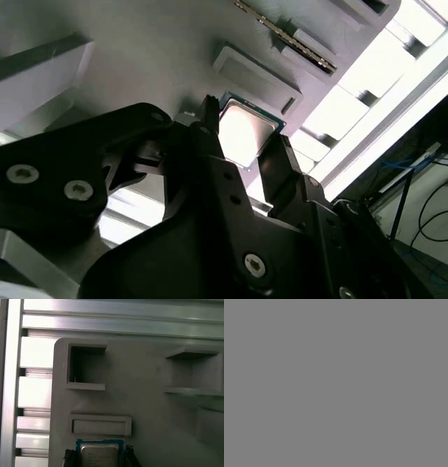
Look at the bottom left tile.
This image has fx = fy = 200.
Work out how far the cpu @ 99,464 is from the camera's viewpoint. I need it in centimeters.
Looks like 14.8 cm.
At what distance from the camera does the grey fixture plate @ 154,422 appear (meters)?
The depth is 0.192 m.
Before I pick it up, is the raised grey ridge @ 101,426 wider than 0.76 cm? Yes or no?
Yes.
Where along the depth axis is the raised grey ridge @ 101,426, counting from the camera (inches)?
Its depth is about 7.2 in.
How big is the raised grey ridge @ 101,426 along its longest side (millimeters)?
around 54 mm
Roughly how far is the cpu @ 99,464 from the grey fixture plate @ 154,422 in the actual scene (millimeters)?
About 74 mm.
